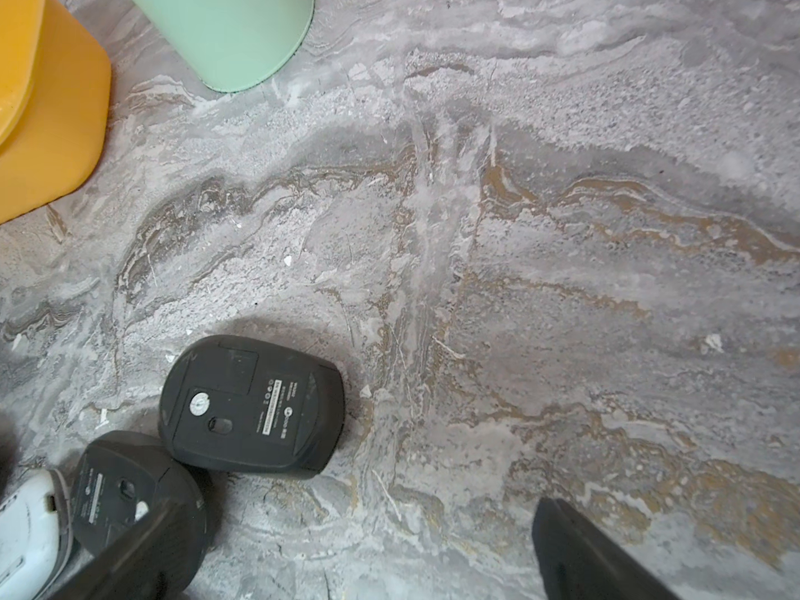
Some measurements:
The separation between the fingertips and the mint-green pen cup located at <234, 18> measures 0.273 meters.
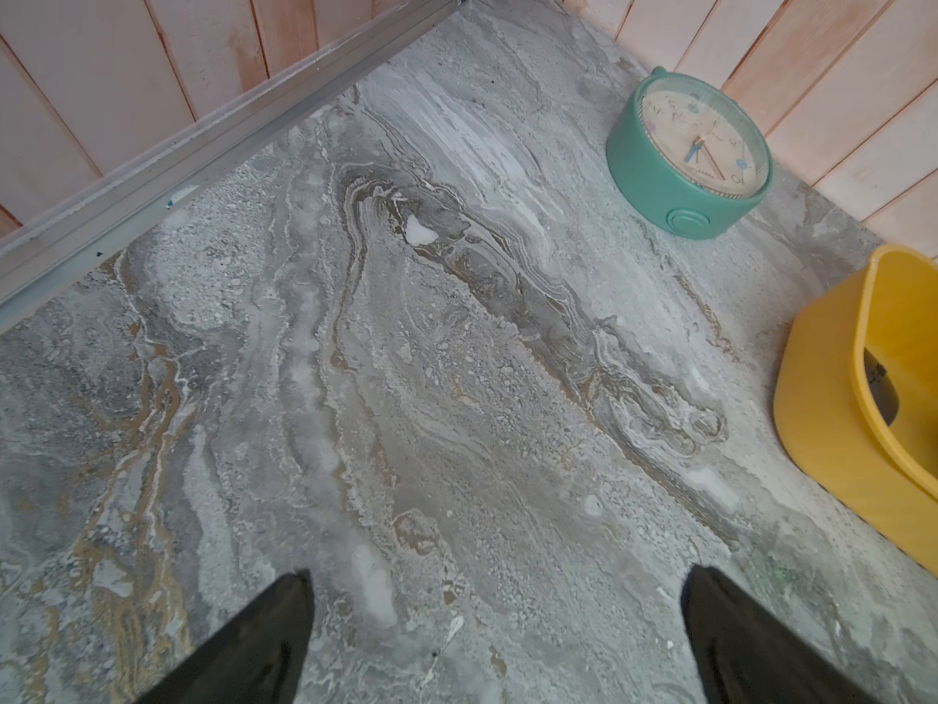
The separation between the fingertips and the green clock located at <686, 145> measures 0.317 meters.
